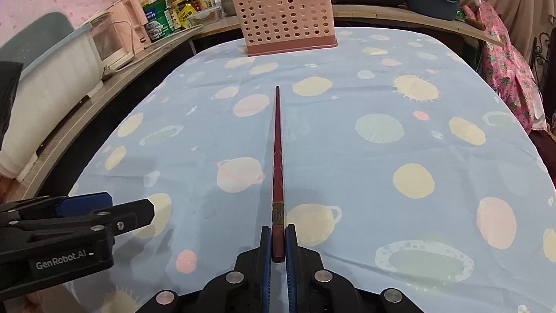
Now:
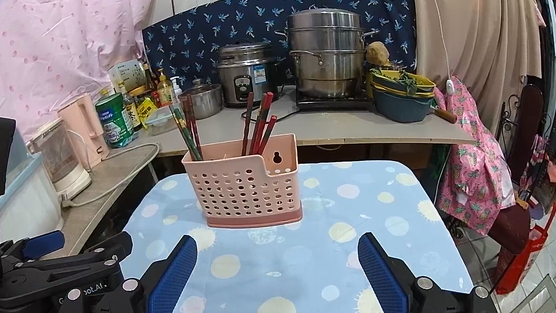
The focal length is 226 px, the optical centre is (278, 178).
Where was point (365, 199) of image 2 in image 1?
[395, 41]
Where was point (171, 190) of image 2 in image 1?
[213, 50]
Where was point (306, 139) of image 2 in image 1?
[339, 11]
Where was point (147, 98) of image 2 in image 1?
[188, 4]
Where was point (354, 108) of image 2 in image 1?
[386, 3]
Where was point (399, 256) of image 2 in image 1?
[430, 68]
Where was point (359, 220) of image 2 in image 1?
[390, 48]
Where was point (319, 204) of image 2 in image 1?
[352, 40]
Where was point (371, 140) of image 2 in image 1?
[401, 18]
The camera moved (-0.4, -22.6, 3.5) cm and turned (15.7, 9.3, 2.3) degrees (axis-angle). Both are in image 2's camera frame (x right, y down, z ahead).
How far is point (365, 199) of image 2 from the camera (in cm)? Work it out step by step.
Same point in image 1: (395, 41)
Lens distortion: too large to triangulate
Depth ≈ 42.7 cm
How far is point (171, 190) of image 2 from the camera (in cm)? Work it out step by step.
Same point in image 1: (213, 50)
Lens distortion: too large to triangulate
Depth ≈ 53.7 cm
